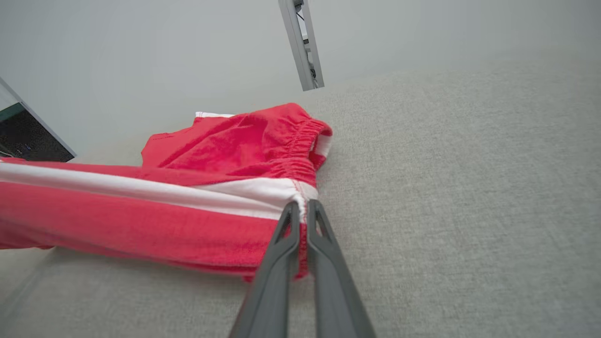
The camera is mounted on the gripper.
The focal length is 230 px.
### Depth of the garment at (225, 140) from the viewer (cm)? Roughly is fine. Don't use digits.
twenty-three centimetres

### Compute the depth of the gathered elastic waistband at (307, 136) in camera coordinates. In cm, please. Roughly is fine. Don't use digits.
eighteen centimetres

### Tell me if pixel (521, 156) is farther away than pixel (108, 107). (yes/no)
no

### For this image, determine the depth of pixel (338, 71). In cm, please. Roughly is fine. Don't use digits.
sixty-six centimetres

